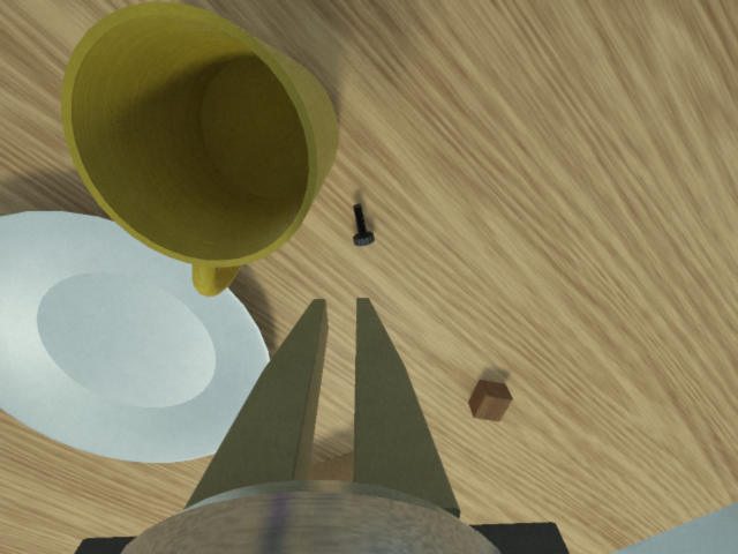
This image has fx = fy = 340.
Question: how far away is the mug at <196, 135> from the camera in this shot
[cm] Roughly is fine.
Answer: 19

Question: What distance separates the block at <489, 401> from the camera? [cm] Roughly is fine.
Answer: 28

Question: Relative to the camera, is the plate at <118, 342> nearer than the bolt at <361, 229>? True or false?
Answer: False.

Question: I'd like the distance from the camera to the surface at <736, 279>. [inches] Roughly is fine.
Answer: 10

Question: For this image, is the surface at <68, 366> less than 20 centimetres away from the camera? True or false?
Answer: False.

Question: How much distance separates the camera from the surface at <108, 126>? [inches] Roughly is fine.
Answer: 5

